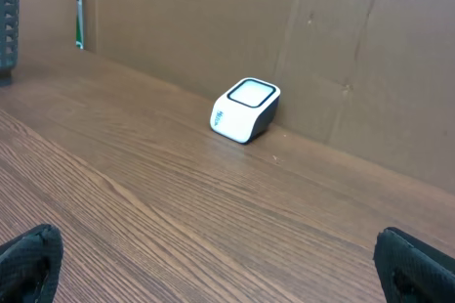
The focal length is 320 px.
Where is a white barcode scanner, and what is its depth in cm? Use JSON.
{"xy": [244, 108], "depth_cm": 56.8}
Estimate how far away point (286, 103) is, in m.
0.67
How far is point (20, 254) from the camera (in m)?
0.07
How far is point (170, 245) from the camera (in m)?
0.33
